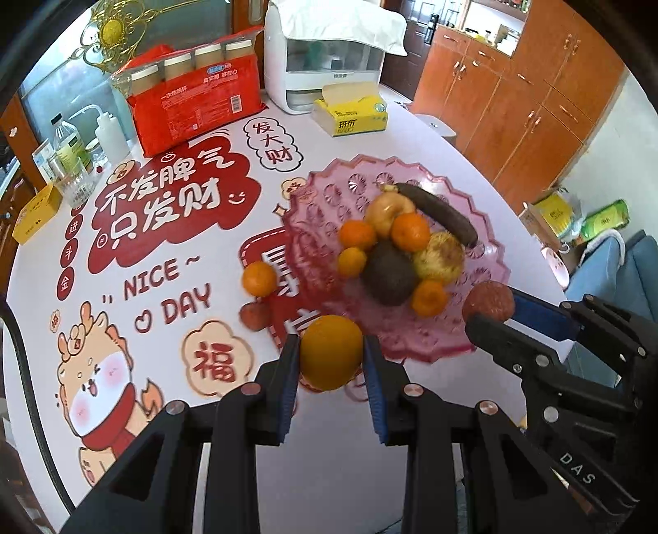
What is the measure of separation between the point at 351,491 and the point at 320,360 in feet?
0.679

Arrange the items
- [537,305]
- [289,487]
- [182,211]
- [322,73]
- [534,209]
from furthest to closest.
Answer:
[534,209] → [322,73] → [182,211] → [289,487] → [537,305]

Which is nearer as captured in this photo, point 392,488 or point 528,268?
point 392,488

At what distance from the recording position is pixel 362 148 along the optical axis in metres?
0.432

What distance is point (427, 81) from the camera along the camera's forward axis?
1.492 meters

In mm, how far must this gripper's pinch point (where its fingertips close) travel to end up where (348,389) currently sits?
141

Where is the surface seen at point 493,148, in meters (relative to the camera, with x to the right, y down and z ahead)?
(1.183, -0.925, 1.338)

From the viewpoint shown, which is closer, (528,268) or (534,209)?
(528,268)

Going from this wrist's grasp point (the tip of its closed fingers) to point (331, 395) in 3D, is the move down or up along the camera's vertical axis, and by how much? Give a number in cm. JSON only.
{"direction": "down", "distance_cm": 8.5}

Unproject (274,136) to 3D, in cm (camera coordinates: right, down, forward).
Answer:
(-10.2, -27.5, 42.7)

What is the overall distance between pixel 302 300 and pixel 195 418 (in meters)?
0.221

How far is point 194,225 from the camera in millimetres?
317

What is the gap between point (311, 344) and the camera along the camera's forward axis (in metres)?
0.107

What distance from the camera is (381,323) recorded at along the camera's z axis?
0.818 feet

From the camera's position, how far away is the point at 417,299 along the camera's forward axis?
9.91 inches

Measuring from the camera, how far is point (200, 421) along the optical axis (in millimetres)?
65

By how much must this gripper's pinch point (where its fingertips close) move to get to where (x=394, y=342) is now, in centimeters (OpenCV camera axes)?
(5.9, 2.1, 8.1)

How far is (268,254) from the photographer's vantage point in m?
0.308

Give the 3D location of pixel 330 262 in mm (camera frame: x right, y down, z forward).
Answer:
(4, -18, 284)

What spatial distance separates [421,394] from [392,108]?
0.693 meters

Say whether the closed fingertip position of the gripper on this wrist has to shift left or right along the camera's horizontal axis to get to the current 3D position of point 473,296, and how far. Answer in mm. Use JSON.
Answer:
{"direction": "right", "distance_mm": 78}

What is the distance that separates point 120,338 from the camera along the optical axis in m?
0.232

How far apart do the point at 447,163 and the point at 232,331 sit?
50.2 cm

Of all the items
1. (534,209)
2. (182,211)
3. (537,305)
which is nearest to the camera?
(537,305)

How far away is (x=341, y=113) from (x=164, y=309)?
0.443 m

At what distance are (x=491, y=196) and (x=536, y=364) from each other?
47.5 cm

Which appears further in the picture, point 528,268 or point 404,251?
point 528,268
